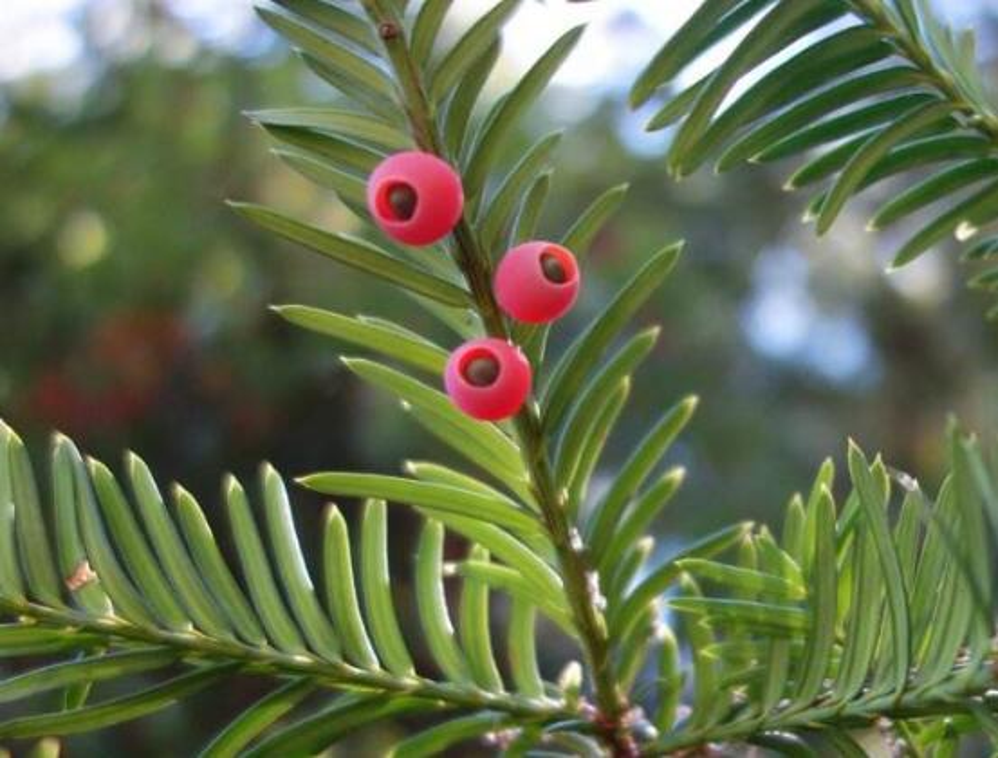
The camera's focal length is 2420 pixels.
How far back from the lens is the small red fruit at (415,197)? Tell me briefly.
Around 23.8 cm.

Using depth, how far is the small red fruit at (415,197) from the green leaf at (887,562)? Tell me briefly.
Estimated: 6.0 cm.

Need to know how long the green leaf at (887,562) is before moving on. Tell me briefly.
That's around 2.5 cm.

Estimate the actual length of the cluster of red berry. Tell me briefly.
Approximately 2.7 cm.

